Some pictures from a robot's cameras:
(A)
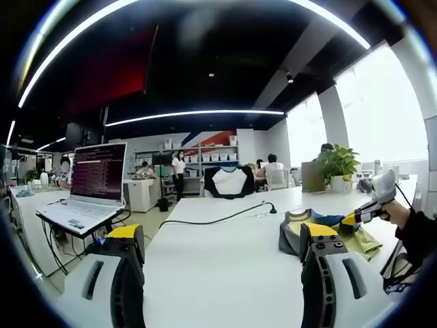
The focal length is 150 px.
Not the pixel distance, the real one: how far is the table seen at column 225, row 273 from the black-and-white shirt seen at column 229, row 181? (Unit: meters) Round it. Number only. 1.1
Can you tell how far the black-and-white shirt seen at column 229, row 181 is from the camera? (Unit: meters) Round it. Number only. 1.3
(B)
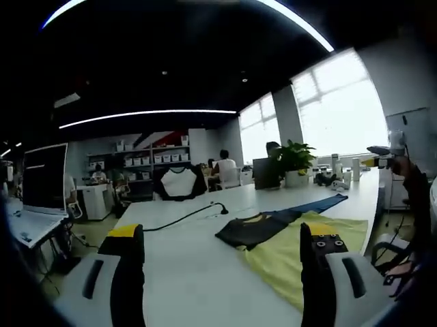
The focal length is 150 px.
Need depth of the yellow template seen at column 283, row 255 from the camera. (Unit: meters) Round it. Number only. 0.3
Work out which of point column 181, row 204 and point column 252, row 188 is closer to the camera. point column 181, row 204
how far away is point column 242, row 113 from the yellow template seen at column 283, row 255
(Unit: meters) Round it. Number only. 4.7
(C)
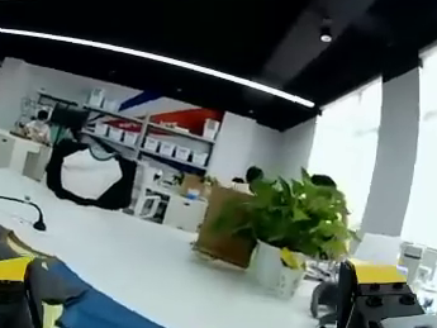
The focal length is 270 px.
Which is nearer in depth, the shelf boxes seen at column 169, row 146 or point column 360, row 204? point column 360, row 204
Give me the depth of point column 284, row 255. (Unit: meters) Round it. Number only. 0.7
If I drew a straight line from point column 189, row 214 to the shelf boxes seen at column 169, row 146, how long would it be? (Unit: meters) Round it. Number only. 2.5
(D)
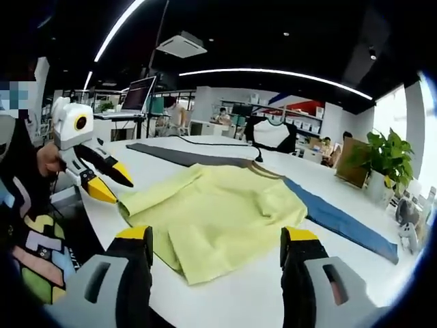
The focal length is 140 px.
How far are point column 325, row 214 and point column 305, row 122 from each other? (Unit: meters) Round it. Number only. 5.1
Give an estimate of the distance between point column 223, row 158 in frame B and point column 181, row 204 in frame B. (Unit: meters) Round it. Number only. 2.4
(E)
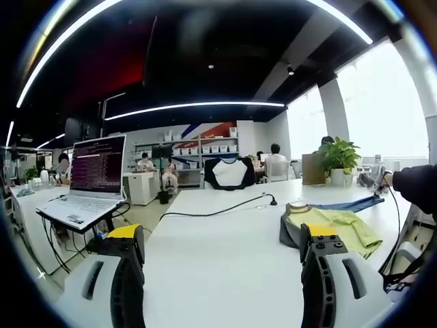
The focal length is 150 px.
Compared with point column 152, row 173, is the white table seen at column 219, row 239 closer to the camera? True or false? True.
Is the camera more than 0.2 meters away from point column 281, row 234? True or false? True.
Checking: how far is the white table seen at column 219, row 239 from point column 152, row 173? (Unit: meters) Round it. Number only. 3.8
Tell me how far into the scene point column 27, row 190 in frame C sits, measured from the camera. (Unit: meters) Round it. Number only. 0.9
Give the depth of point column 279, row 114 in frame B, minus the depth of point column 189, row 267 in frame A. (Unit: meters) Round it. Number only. 2.8
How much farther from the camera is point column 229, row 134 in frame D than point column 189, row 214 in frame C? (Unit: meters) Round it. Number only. 1.3
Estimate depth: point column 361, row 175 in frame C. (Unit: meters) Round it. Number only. 2.8
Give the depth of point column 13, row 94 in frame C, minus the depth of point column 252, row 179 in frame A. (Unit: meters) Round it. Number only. 3.4
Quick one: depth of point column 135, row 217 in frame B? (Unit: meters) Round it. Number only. 0.6
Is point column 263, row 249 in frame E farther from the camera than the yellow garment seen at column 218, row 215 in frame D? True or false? True.
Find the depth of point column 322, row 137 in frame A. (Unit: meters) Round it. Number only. 2.8
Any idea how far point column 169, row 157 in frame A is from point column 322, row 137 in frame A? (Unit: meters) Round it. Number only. 4.0
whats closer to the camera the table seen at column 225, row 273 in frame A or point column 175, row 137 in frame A table seen at column 225, row 273 in frame A
